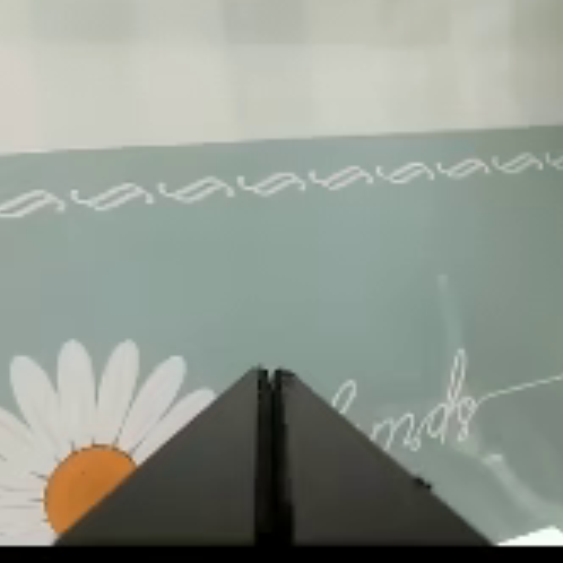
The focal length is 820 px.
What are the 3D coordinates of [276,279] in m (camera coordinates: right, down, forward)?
(-0.002, -0.001, 0.345)

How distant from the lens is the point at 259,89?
339 millimetres

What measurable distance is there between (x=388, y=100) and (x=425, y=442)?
16.0 cm

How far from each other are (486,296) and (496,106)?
9.3 cm

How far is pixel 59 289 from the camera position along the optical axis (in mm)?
304

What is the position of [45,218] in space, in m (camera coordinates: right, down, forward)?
(-0.087, -0.023, 0.301)

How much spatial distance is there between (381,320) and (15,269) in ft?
0.529

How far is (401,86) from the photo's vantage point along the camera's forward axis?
0.371m

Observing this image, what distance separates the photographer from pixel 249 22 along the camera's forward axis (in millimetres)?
336

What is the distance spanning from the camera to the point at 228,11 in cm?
33.1

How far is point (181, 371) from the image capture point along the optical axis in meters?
0.326

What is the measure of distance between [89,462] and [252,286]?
0.312 feet

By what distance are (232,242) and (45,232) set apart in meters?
0.075

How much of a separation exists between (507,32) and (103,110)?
20.8 centimetres

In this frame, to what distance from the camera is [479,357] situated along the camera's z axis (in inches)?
15.61

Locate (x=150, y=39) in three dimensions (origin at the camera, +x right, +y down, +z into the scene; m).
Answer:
(-0.051, -0.095, 0.317)

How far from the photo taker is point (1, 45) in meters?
0.292

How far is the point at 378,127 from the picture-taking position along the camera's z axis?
0.366 m
